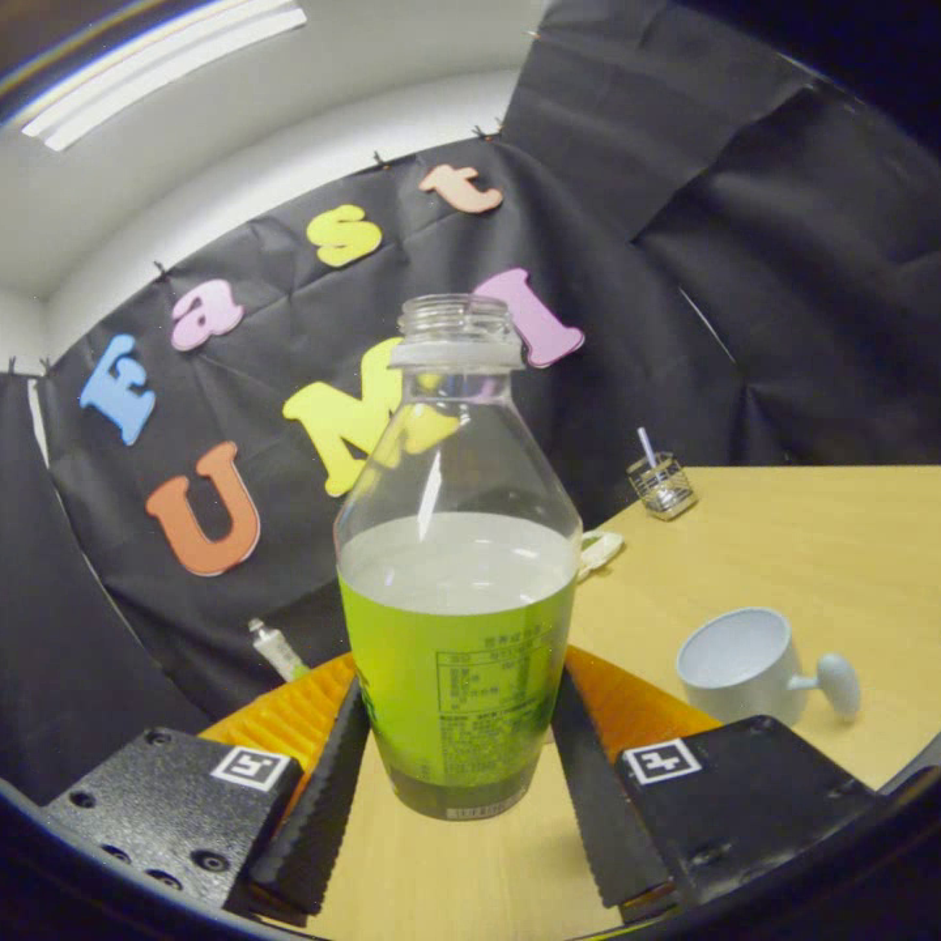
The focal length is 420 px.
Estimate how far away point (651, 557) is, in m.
0.557
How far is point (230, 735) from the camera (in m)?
0.077
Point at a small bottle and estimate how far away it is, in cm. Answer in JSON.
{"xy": [456, 531], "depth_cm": 9.1}
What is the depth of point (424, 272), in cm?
92.4
